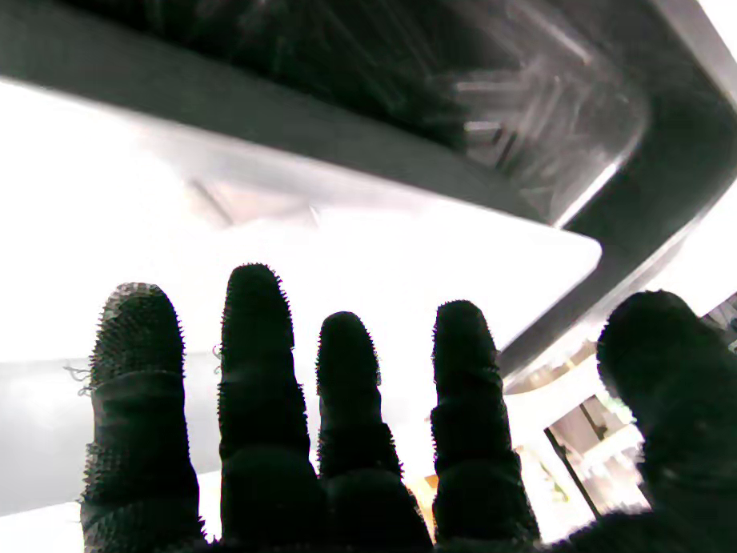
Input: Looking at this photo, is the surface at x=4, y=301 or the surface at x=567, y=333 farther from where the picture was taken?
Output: The surface at x=567, y=333
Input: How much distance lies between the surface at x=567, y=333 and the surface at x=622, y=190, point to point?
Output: Approx. 4.0 in
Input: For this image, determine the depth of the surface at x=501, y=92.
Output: Approx. 7.0 in
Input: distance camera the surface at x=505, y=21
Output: Approx. 6.1 in
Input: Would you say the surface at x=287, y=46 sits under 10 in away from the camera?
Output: Yes
